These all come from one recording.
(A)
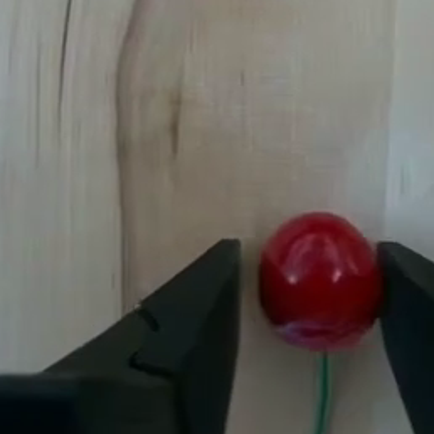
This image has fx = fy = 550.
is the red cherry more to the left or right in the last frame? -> right
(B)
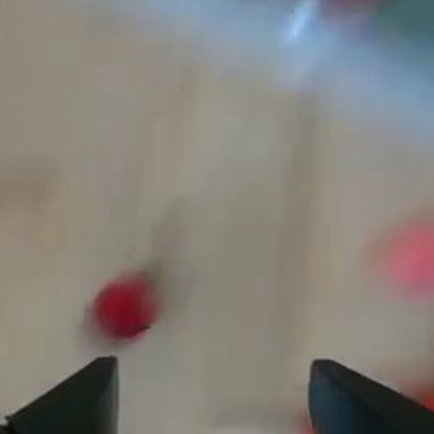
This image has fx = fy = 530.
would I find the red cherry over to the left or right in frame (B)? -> left
